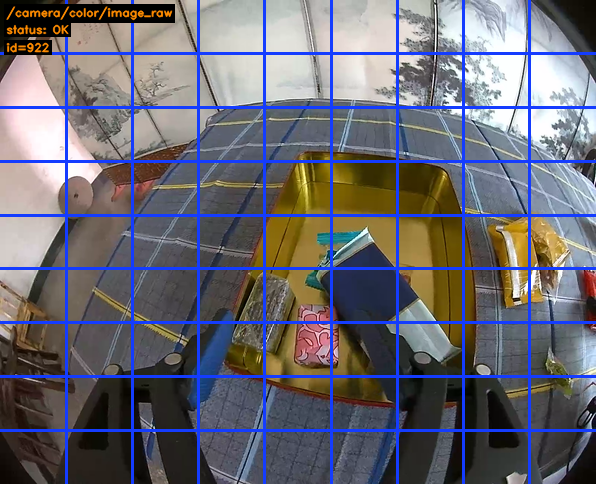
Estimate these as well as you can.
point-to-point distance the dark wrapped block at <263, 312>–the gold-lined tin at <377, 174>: 8 inches
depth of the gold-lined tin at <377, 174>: 10 inches
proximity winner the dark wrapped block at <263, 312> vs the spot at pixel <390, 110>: The dark wrapped block at <263, 312>
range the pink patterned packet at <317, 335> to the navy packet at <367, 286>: 2 inches
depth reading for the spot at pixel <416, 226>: 9 inches
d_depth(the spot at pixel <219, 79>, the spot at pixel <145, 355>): 23 inches
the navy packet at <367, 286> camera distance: 6 inches
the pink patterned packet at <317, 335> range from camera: 6 inches
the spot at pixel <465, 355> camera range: 5 inches
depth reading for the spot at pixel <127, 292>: 9 inches
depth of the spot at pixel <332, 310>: 7 inches
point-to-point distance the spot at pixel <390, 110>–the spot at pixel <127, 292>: 23 inches
